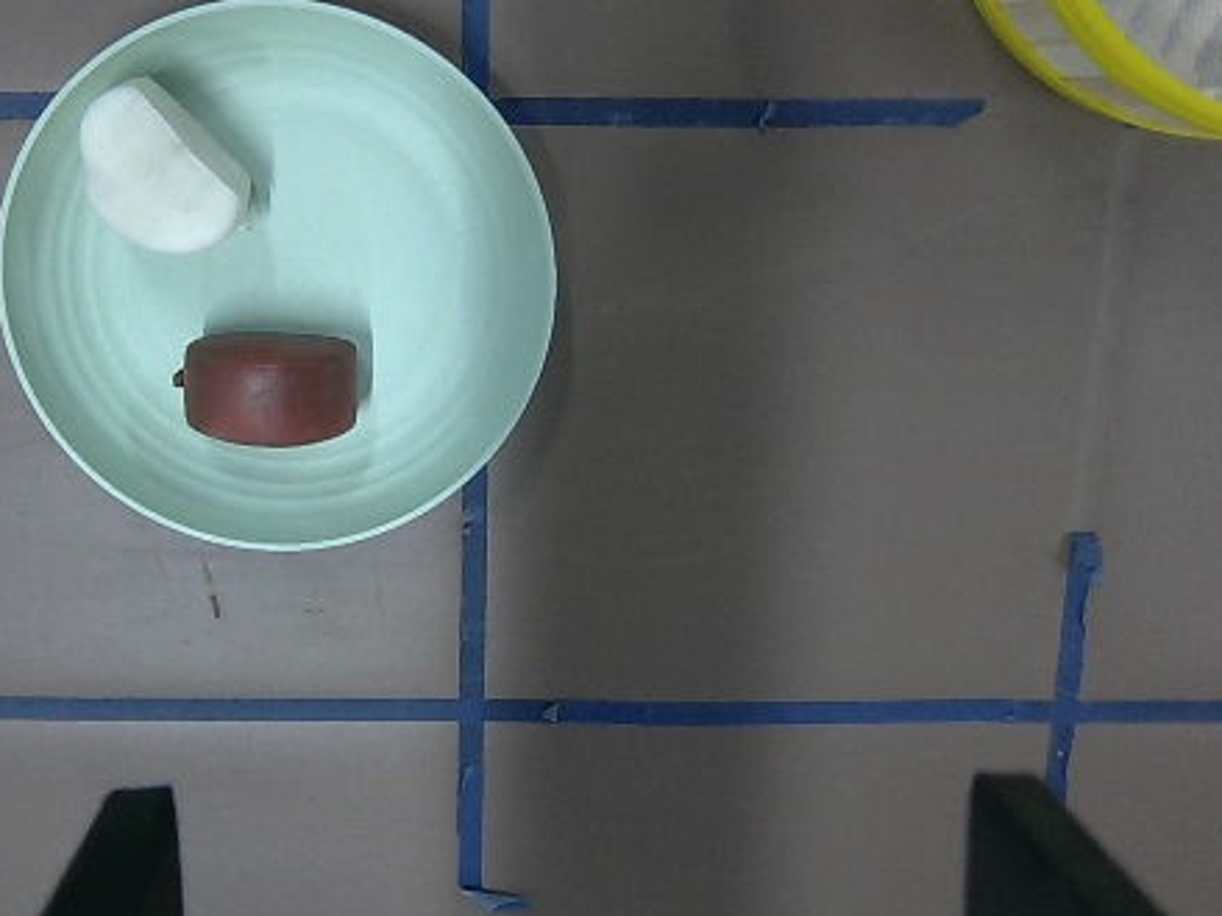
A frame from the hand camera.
- To tow the white bun at pixel [165, 165] further from the centre of the photo, which side of it should the rope be tied to, left or right?
- Left
- If only the left half of the picture were blacked out, would the brown bun at pixel [271, 391] be mostly blacked out too?
- Yes
- Suppose a toy car drives from the brown bun at pixel [271, 391] straight to the photo's left side. Does it have to cross the middle of the photo?
- No
- Scanning the photo from its left edge to its right, does the centre come after or before the white bun at pixel [165, 165]?
- After
